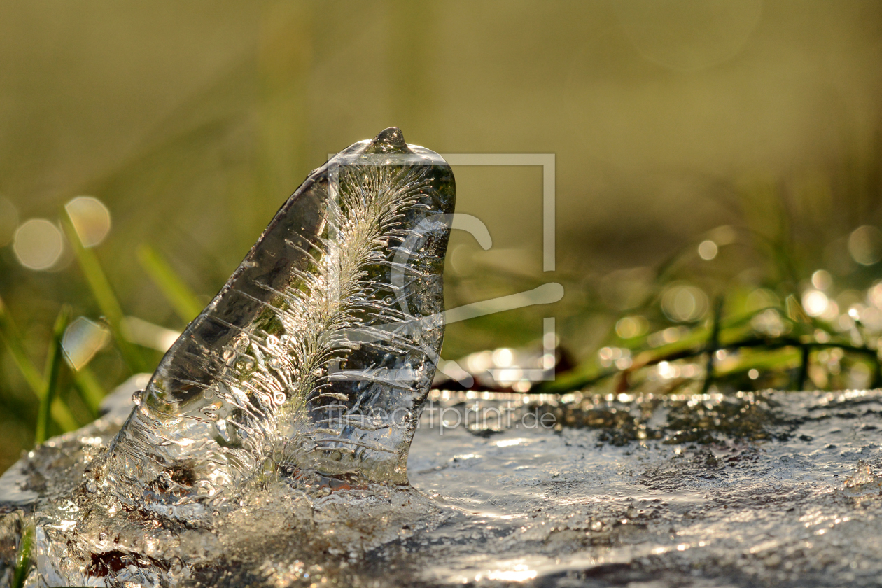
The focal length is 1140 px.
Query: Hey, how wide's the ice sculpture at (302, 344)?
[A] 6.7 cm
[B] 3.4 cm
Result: [B] 3.4 cm
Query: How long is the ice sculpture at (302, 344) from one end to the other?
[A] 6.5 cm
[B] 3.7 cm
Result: [A] 6.5 cm
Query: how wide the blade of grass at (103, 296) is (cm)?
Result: 0.4 cm
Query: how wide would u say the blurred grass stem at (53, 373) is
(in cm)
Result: 0.3 cm
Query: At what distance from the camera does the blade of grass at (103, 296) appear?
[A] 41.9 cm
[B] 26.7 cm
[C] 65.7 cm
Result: [B] 26.7 cm
